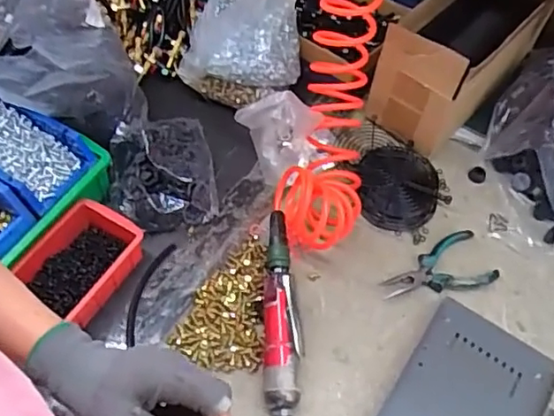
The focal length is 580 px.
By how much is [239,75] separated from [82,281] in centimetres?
36.5

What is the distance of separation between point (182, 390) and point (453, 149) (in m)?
0.620

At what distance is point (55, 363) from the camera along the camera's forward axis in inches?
16.58

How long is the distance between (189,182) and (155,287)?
0.472ft

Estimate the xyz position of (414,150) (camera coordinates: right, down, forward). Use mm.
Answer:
(204, -84, 851)

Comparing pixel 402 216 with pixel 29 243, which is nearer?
pixel 29 243

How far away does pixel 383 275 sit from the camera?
0.749 meters

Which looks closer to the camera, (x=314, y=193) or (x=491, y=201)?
(x=314, y=193)

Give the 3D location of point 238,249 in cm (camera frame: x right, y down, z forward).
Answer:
(-5.1, 5.4, 76.7)

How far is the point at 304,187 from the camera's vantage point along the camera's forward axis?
28.39 inches

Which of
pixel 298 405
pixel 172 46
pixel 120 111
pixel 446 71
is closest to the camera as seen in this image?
pixel 298 405

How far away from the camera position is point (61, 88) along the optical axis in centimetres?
71.6

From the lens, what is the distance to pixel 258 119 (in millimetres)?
783

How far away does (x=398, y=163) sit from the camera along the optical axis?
832 mm

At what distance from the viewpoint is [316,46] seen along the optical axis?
2.965ft

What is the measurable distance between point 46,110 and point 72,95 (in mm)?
37

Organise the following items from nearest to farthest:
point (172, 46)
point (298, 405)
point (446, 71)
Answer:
point (298, 405) < point (446, 71) < point (172, 46)

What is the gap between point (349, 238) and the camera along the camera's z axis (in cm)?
77.9

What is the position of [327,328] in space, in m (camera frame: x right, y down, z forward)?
(0.061, 0.146, 0.711)

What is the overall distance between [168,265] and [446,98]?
42.2cm

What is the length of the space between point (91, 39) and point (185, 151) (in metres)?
0.196

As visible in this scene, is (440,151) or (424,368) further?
(440,151)

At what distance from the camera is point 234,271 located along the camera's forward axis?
74.1 centimetres
